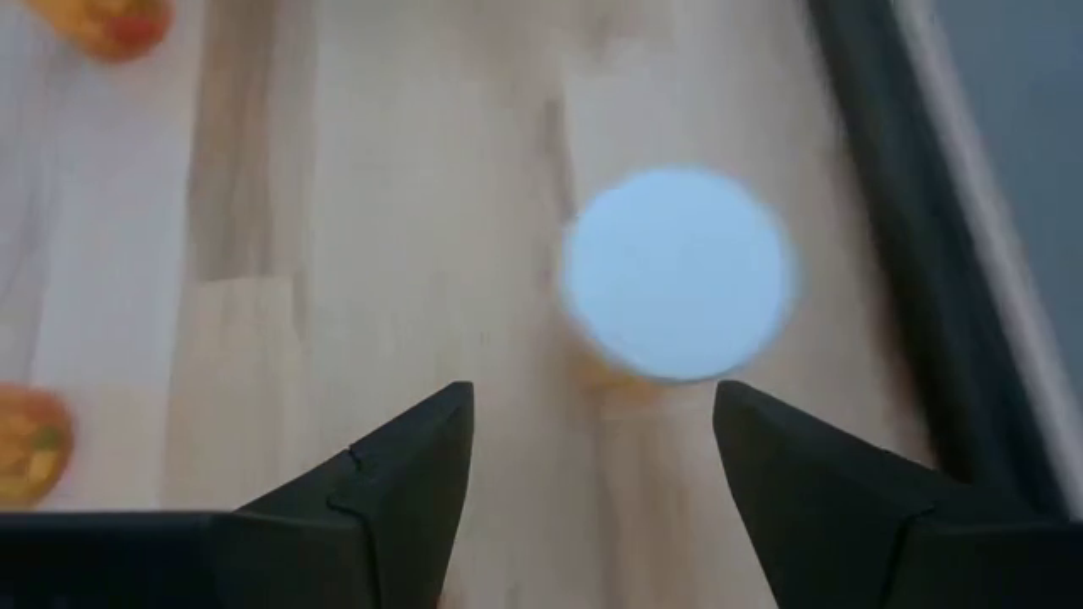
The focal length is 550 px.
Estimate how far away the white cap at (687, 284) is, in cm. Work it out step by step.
Physical size ≈ 4.4 cm
Opposite edges: (599, 196), (755, 352)
Apparent size = sqrt((755 - 599)^2 + (352 - 196)^2) = 221 px
Distance from the camera = focal length * physical size / apparent size = 550 * 4.4 / 221 = 11.0 cm
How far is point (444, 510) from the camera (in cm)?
8.5
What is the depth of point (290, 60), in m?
0.203
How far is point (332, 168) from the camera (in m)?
0.190
